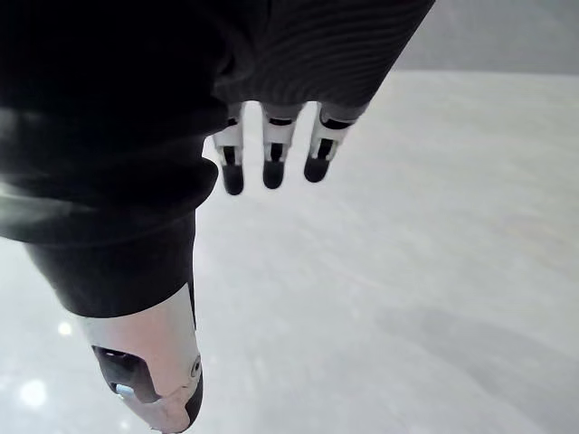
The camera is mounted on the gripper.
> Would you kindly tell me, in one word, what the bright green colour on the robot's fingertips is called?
Black
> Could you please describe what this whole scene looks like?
A robotic hand with a black covering and white-and-black fingers reaches into view from the top and left. Behind it is a pale, mostly empty surface with soft shadows and a few bright reflections. A grey area is visible in the upper right corner.
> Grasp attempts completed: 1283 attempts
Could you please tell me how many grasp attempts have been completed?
1283 attempts
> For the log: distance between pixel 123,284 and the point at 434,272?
28.1 centimeters
